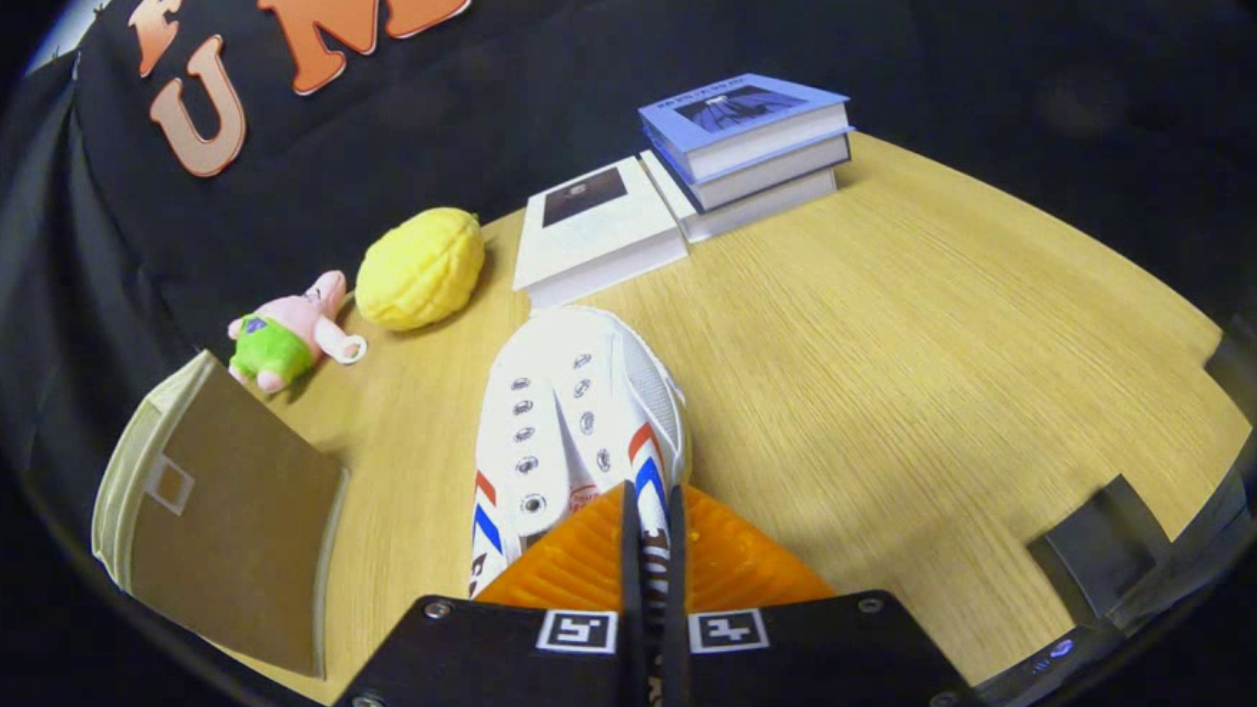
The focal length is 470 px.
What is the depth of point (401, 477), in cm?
29.7
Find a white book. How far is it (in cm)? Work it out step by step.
Pixel: (602, 233)
Endpoints: (516, 263), (663, 204)
Size in pixels = √((663 - 516)² + (263 - 204)²) = 158 px
True size ≈ 16.2 cm
Depth = focal length × true size / size in pixels = 470 × 16.2 / 158 = 48.2 cm
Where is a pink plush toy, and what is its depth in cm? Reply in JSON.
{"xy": [289, 329], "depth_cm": 46.9}
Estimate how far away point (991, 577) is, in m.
0.12
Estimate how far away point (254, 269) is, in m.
0.72
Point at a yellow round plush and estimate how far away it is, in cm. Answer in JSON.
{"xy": [423, 262], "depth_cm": 44.2}
